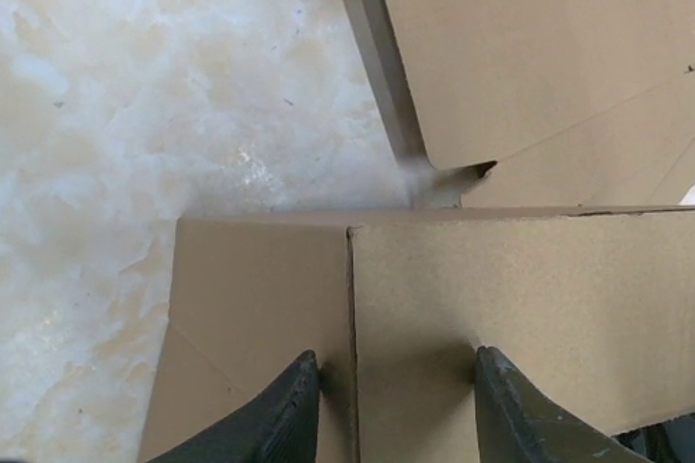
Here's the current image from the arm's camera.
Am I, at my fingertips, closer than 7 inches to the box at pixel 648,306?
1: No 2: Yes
2
